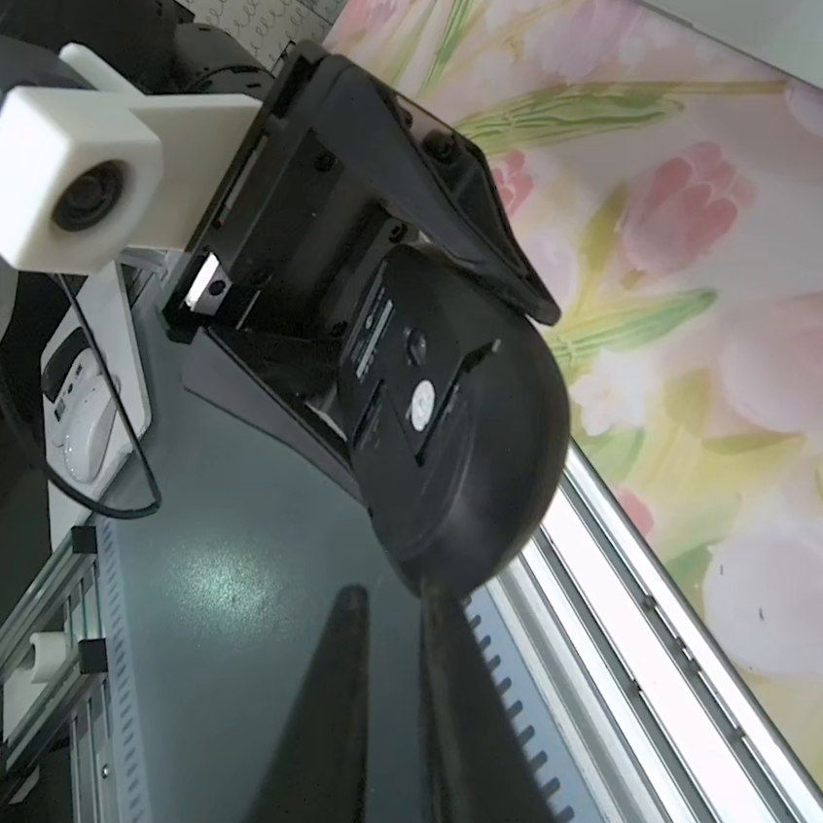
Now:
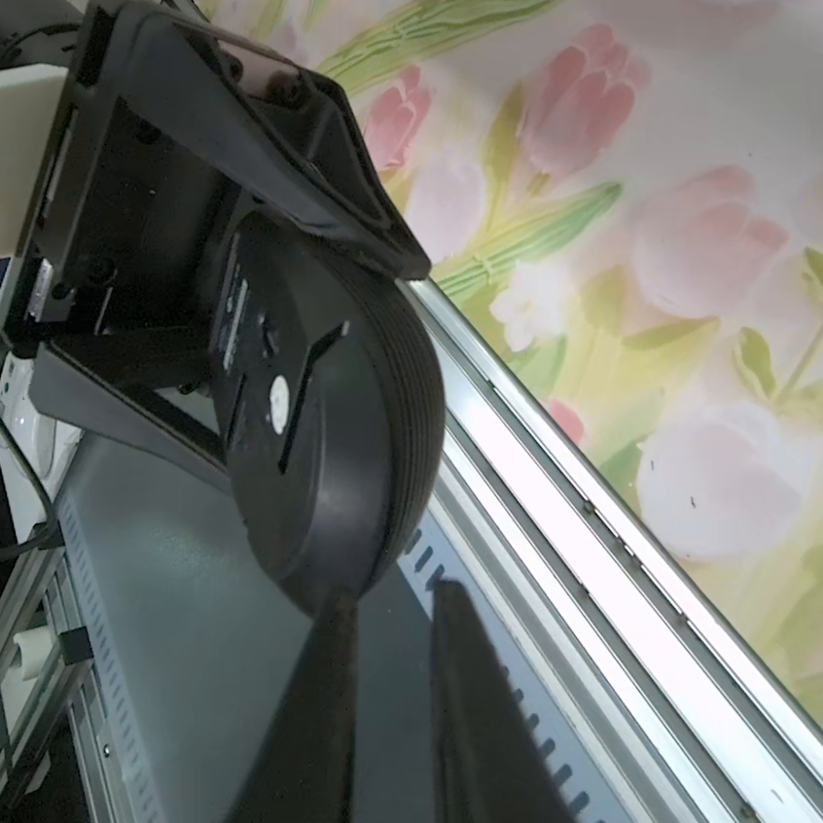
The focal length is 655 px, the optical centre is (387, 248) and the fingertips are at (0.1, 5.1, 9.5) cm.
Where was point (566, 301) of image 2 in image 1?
[649, 394]
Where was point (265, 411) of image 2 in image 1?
[403, 411]
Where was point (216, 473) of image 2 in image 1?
[339, 468]
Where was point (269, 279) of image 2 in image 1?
[420, 299]
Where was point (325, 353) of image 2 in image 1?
[476, 365]
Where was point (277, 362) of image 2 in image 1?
[422, 370]
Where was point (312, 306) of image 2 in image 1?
[466, 323]
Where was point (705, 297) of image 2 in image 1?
[792, 412]
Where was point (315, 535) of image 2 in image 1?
[451, 521]
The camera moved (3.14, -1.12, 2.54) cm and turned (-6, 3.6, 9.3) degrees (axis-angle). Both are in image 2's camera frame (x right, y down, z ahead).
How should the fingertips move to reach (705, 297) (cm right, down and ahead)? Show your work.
In image 1: (792, 412)
Lens distortion: small
Corrected for the turn = (792, 412) rotated by (6, -3.6, -9.3) degrees = (746, 276)
Parallax in x = 746 − 705 = 41 px
Pixels from centre = 746 − 387 = 359 px
Depth = (focal length × move right − pixels from centre × move ahead) / parallax = (655 × 3.14 − 359 × 2.54) / 41 = (2056.7 − 911.86) / 41 = 1144.84 / 41 = 27.9 cm
Right of the camera ≈ 13.6 cm
Down from the camera ≈ 1.9 cm
Offset = (right, down, depth) − fingertips = (13.6, 1.9, 27.9) − (0.1, 5.1, 9.5) = (13.5, -3.2, 18.4) cm
Between the fingers? no
